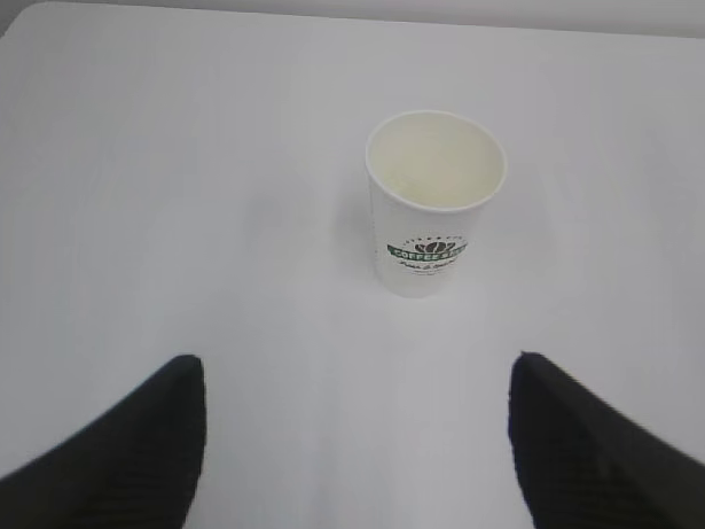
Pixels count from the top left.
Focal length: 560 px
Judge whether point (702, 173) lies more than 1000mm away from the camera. No
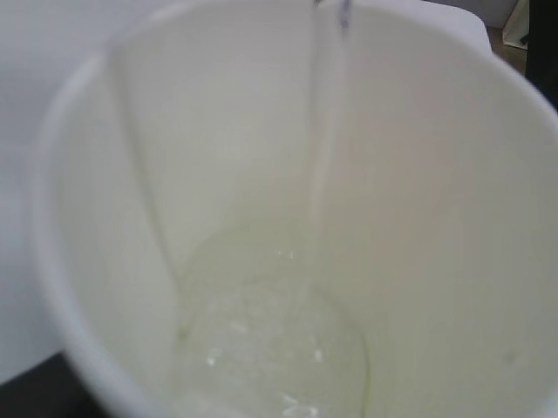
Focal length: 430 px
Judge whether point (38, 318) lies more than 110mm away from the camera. Yes
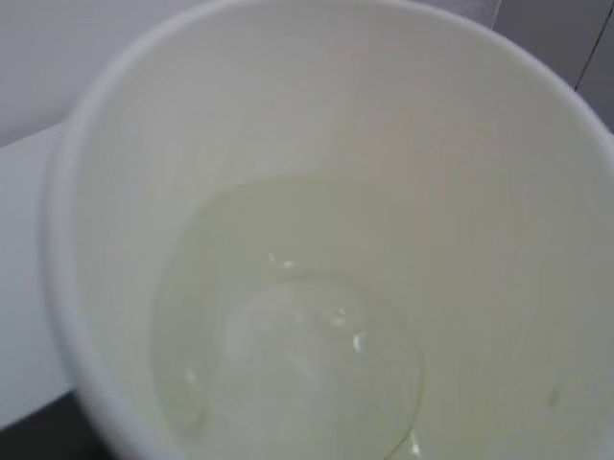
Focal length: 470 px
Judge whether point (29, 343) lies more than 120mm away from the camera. Yes
